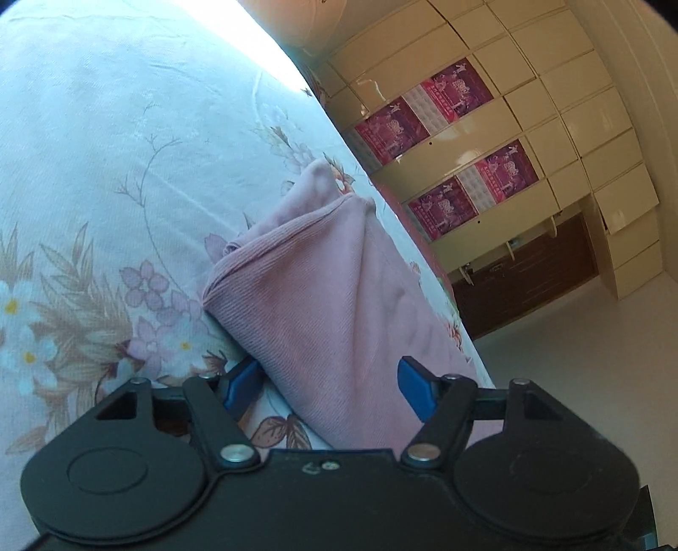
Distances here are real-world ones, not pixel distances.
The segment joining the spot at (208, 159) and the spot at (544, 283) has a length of 11.5 feet.
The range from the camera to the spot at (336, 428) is 0.5 feet.
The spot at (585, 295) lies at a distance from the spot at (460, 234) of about 5.8 feet.
